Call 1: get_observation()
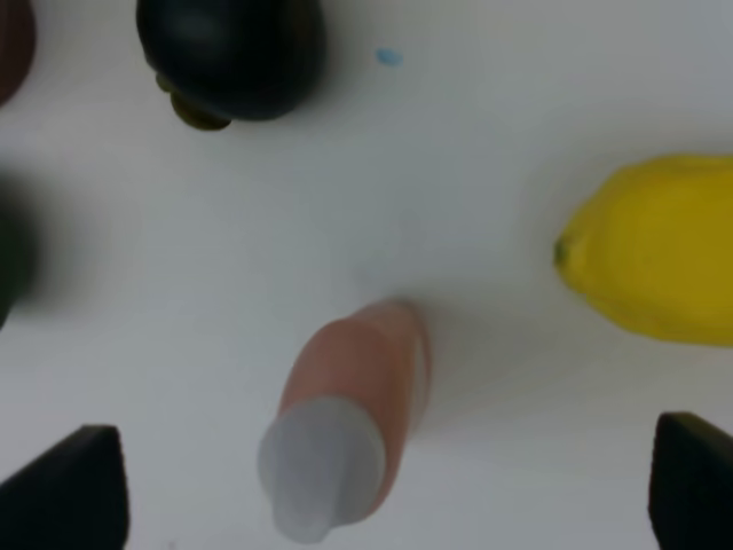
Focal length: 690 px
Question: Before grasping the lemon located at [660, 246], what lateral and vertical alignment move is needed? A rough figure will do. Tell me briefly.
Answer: About 0.08 m to the right and 0.01 m up.

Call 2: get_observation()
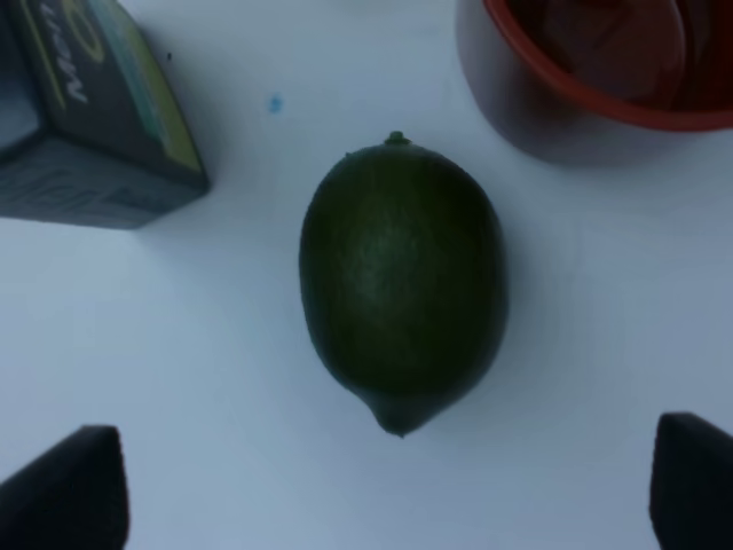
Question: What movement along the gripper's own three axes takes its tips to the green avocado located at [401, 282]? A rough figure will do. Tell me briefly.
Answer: You'd move 0.00 m to the right, 0.01 m up and 0.06 m forward.

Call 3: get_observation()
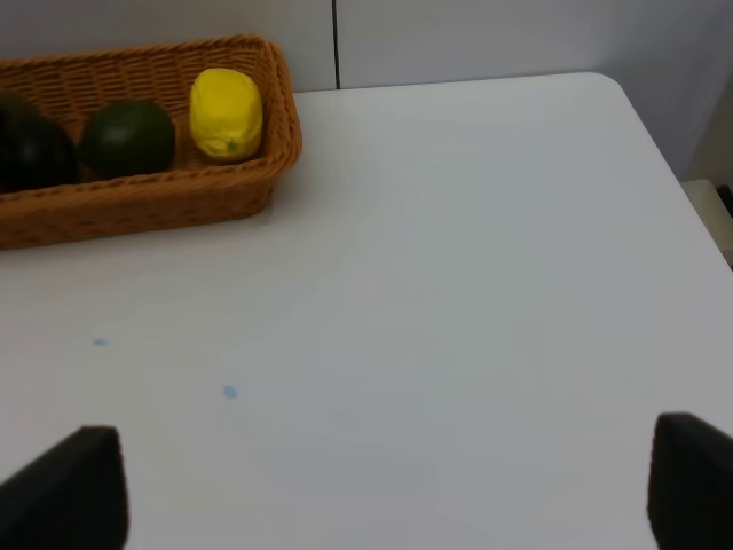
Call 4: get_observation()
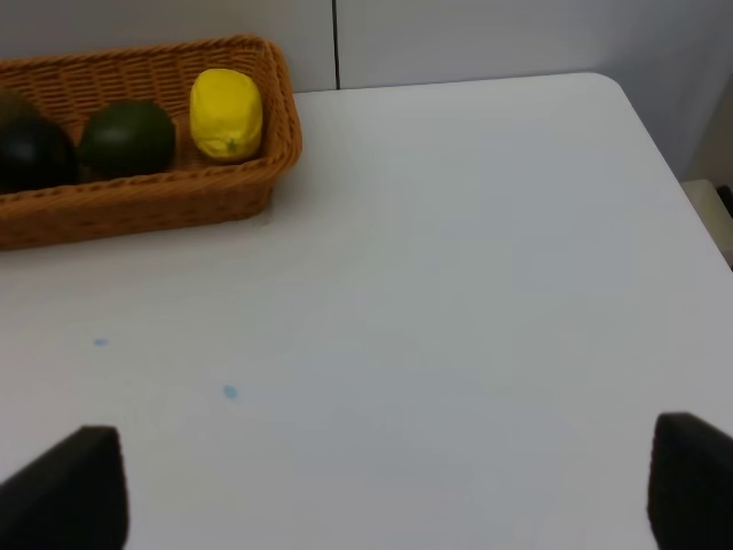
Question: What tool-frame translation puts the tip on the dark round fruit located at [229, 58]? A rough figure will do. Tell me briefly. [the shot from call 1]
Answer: Travel 0.05 m to the left, 0.06 m up and 0.12 m forward.

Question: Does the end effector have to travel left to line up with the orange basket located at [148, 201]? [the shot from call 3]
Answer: Yes

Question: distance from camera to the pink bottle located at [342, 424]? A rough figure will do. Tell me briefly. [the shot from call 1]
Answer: The camera is 0.16 m from the pink bottle located at [342, 424].

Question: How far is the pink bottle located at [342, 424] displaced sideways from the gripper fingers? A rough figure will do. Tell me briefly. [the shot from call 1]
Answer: Around 0.01 m to the left.

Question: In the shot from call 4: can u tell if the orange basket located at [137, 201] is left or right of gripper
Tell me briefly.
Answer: Left, judging by the image.

